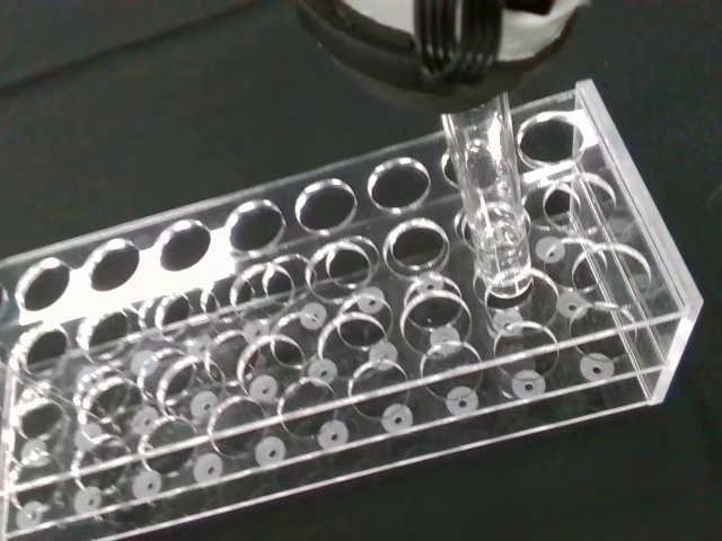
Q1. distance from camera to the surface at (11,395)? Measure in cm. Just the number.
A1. 27.6

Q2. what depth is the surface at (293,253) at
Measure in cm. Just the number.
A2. 21.3

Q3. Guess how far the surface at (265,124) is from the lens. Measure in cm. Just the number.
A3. 33.6

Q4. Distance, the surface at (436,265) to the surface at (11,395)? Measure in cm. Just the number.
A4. 17.9

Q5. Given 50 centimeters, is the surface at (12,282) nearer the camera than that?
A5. Yes.

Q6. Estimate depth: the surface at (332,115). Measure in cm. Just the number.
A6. 32.9

